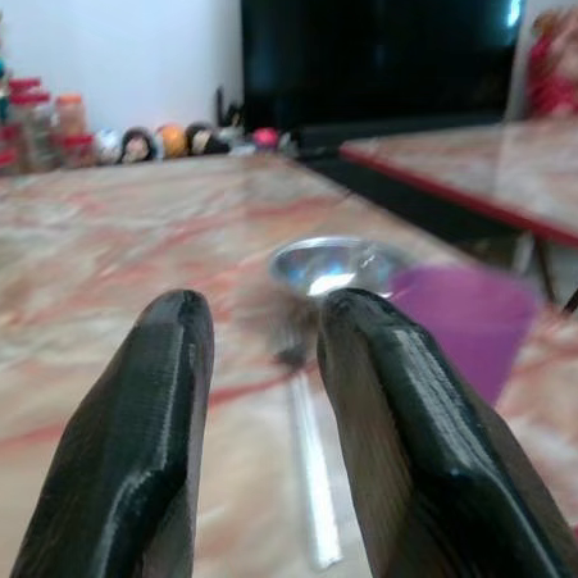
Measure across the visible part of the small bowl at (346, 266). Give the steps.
Real size ≈ 11.7 cm
Endpoints: (269, 271), (414, 263)
Size in the image = √((414 - 269)² + (271 - 263)²) = 145 px
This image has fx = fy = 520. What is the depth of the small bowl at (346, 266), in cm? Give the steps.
Depth = focal length · real size / size in the image = 520 · 11.7 / 145 = 42.0 cm
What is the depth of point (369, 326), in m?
0.079
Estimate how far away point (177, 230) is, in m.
0.628
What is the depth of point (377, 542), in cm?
7.3
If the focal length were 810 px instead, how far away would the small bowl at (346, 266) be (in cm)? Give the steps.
Depth = focal length · real size / size in the image = 810 · 11.7 / 145 = 65.4 cm
